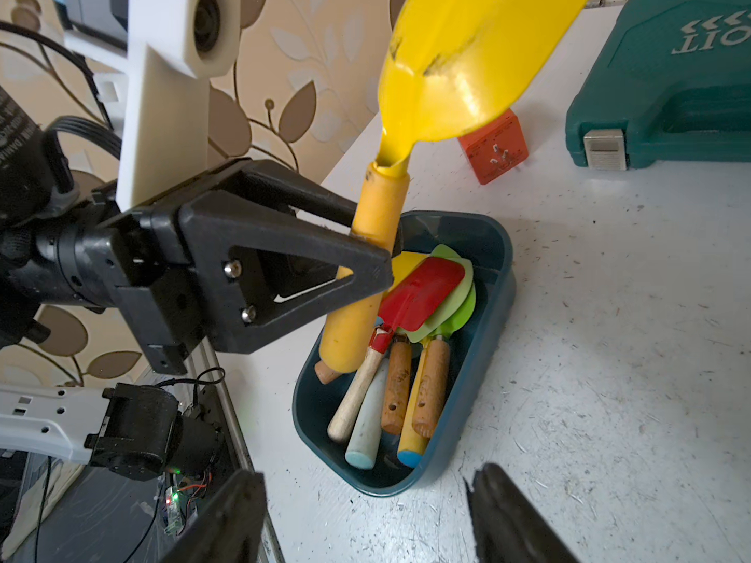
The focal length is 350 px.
With y pointing up, when moving the mouse from the red shovel at (408, 305) to the yellow shovel at (474, 40), is the vertical offset positive or negative?
Positive
Compared with the red shovel at (408, 305), does the yellow shovel at (474, 40) have more room between it and the photo's bottom edge?
Yes
